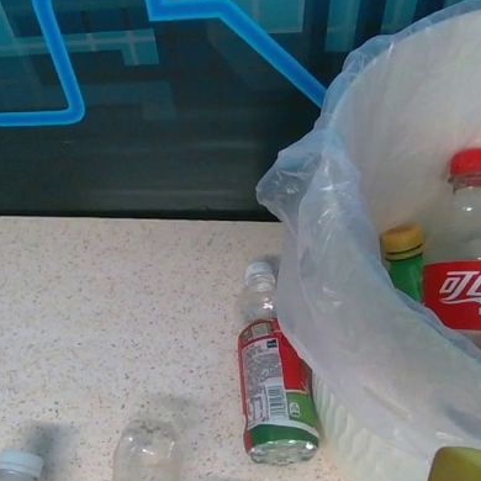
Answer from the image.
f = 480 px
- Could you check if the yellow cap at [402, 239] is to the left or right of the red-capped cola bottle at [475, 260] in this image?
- Left
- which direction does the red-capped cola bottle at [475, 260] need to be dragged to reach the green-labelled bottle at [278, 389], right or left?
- Left
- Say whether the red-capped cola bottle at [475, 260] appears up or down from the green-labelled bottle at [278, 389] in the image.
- Up
